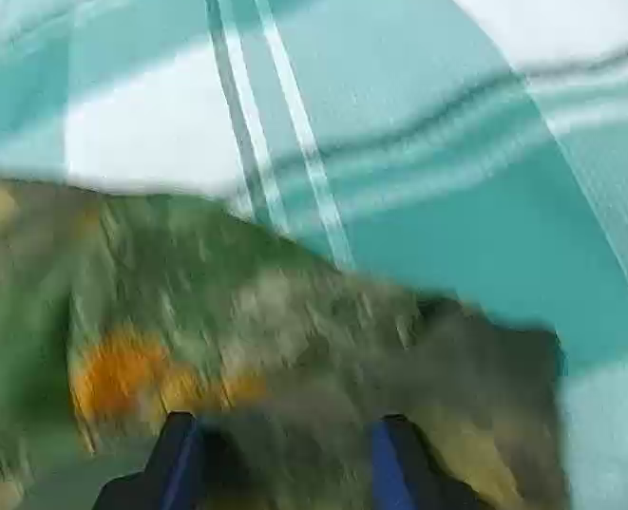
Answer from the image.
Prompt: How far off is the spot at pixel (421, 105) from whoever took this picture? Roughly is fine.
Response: 19 cm

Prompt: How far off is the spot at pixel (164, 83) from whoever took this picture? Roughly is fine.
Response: 23 cm

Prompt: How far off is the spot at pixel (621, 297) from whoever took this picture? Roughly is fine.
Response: 14 cm

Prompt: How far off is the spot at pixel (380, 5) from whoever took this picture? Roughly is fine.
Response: 22 cm

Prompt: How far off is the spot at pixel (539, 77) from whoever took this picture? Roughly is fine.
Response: 18 cm

